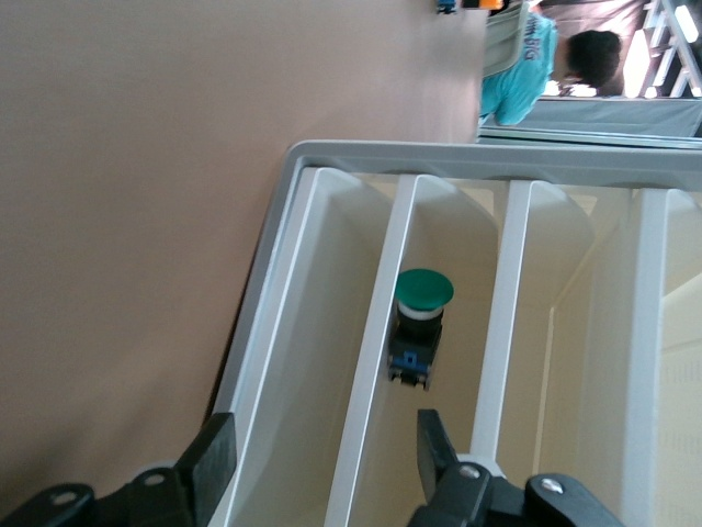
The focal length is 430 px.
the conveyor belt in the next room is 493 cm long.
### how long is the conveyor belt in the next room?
it's 493 cm long.

### Report the depth value at the green-capped button at pixel [421, 326]. Report lengths in cm. Answer in a sentence.
I'd estimate 26.8 cm.

### Tell me the distance between the camera and pixel [621, 402]. Report lengths in cm. Tell me briefly.
Roughly 20.1 cm from the viewpoint.

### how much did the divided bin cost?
can't tell from the photo.

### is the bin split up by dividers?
yes, light-colored dividers split it into several compartments.

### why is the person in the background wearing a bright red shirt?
the person's shirt is actually teal, not red.

